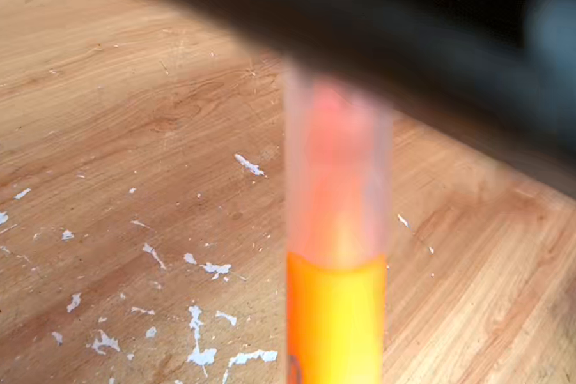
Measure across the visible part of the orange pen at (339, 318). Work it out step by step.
True size: about 1.4 cm
Edge pixels: (288, 318), (383, 318)
Size in the image = 383 - 288 = 95 px
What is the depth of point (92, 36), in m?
0.390
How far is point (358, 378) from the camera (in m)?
0.061
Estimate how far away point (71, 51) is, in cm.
37.5
